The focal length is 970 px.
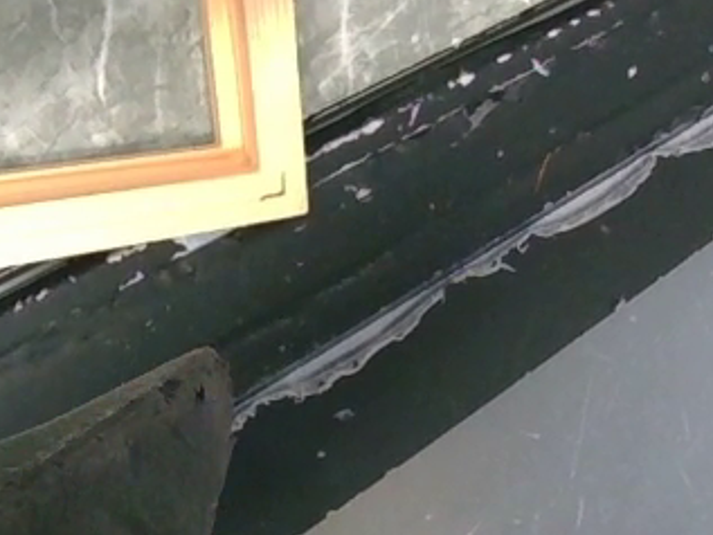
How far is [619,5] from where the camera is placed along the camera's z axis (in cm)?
34.6

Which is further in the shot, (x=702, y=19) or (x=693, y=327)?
(x=693, y=327)

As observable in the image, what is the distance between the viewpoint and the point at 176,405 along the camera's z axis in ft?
0.43

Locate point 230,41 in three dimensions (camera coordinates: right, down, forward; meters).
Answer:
(-0.034, -0.064, 0.285)

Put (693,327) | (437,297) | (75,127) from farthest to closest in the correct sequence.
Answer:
(693,327), (437,297), (75,127)

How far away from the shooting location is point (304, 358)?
1.070 ft

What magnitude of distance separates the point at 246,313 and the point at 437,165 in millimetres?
80

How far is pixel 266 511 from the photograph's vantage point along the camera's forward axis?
333 mm

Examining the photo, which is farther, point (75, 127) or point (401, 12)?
point (401, 12)

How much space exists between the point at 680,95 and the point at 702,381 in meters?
0.13

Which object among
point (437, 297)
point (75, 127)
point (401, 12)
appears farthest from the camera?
point (437, 297)

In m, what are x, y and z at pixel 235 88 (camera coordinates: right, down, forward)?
(-0.033, -0.051, 0.287)

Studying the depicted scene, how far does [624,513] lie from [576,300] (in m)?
0.11

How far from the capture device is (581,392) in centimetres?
38.5

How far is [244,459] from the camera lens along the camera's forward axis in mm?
324

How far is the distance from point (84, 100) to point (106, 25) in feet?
0.07

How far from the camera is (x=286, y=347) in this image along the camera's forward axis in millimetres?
323

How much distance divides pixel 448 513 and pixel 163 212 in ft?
0.54

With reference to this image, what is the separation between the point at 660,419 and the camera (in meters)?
0.41

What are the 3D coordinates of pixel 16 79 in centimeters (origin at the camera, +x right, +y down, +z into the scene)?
(-8.5, -4.8, 27.1)

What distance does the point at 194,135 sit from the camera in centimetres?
29.5

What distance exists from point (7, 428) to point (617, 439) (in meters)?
0.23

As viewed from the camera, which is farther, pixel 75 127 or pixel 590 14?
pixel 590 14
